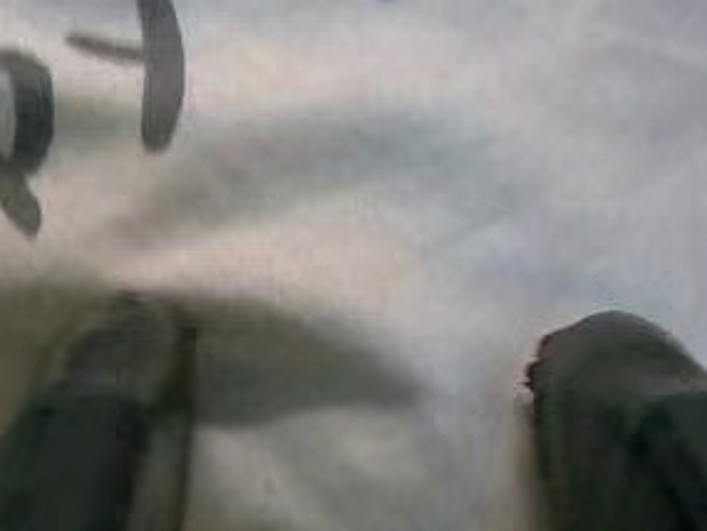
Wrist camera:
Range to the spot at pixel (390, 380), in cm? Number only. 10.4
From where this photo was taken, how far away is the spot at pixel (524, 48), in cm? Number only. 12.1
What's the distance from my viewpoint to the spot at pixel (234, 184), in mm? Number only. 106
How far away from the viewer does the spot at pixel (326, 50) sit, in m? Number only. 0.111
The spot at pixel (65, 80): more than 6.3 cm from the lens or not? yes
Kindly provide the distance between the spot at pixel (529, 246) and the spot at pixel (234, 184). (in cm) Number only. 3.2
